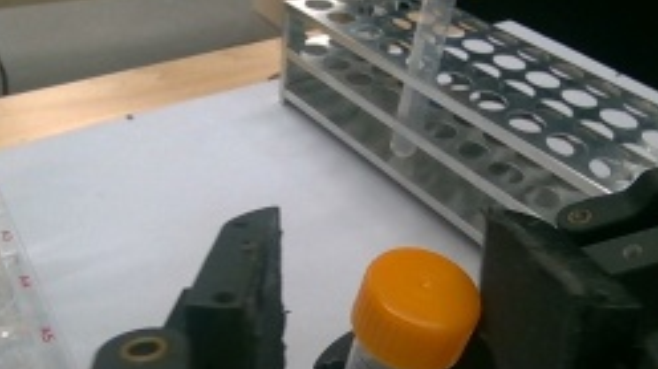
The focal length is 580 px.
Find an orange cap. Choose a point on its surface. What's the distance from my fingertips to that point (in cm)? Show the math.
Where the fingertips would meet: pixel (374, 257), depth ≈ 11.2 cm
Orange cap: pixel (415, 311), depth ≈ 9.4 cm
Ahead = object depth − fingertip depth = 9.4 − 11.2 = -1.8 cm
Right of the fingertips ≈ 0.5 cm
Down from the fingertips ≈ 0.9 cm
Total distance = √(ahead² + right² + down²) = √((-1.8)² + 0.5² + 0.9²) = 2.1 cm
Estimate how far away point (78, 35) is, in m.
2.02
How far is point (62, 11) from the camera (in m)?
2.16
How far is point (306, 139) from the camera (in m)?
0.38
